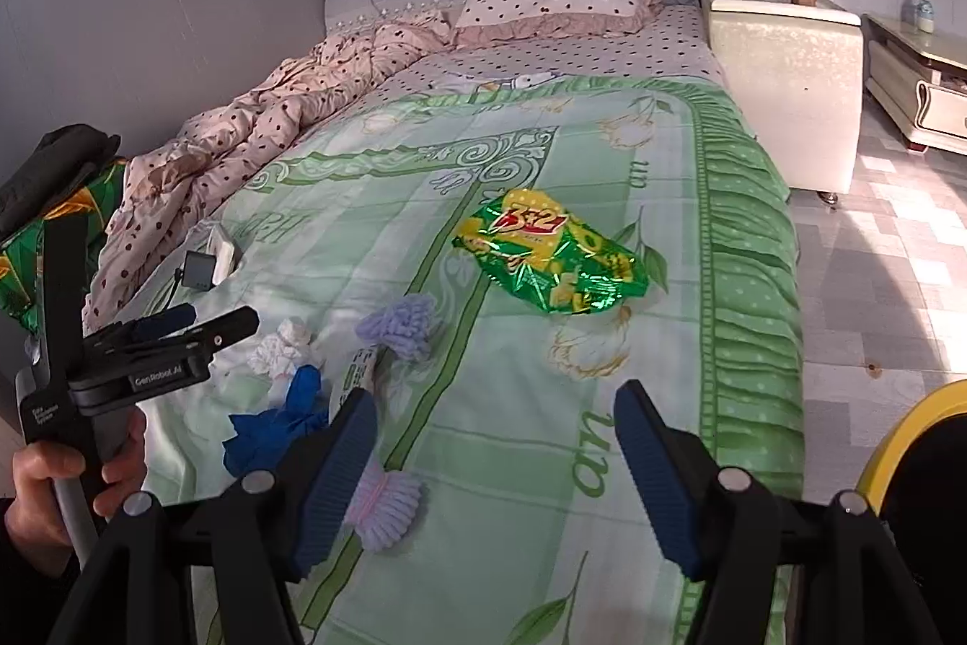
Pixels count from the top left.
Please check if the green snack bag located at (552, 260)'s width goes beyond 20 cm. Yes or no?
No
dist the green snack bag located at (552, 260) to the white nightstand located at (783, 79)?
That's roughly 104.1 cm.
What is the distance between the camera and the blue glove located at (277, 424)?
I'd say 32.8 cm.
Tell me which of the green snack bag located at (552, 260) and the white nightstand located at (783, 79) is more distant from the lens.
The white nightstand is further away.
